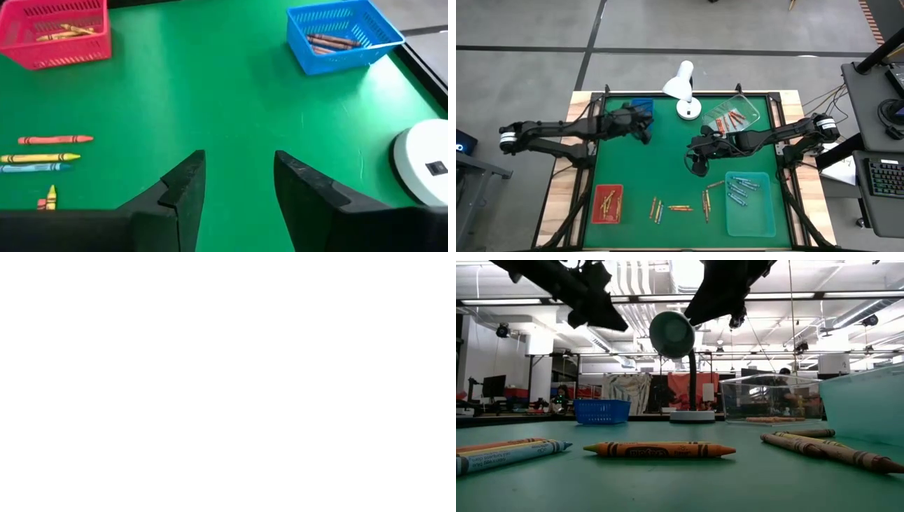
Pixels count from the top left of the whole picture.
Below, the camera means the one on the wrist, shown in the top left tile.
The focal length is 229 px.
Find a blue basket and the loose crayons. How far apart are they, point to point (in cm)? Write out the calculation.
Blue basket: at (343, 31), depth ≈ 42.1 cm
Loose crayons: at (55, 138), depth ≈ 29.9 cm
Gap in the image plane ≈ 48.5 cm
Depth gap = 42.1 − 29.9 = 12.2 cm
Distance = √(gap in the image plane² + depth gap²) = √(48.5² + 12.2²) = 50.0 cm
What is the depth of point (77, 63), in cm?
36.9
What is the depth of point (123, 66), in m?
0.369
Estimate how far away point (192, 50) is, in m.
0.391
